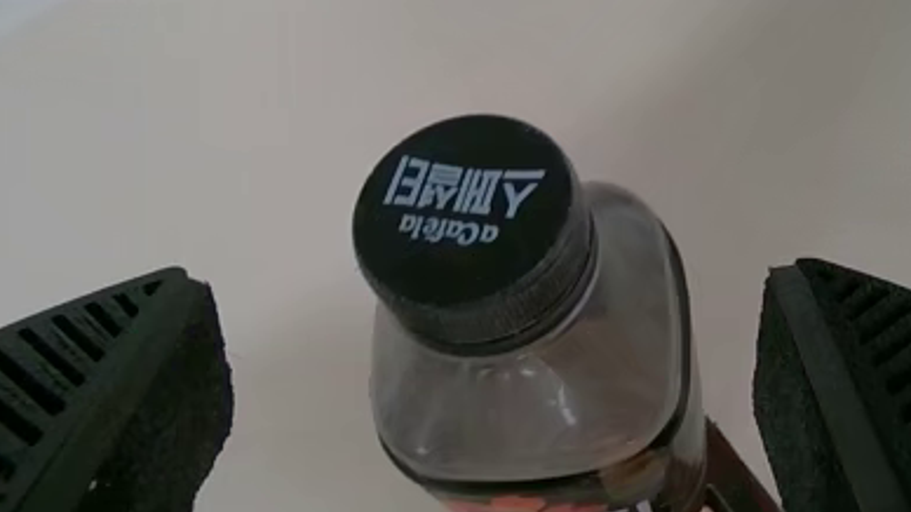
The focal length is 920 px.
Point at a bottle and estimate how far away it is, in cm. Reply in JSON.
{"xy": [534, 360], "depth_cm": 16.5}
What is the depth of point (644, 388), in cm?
17.4
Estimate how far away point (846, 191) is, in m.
0.33
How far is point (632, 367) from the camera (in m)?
0.17
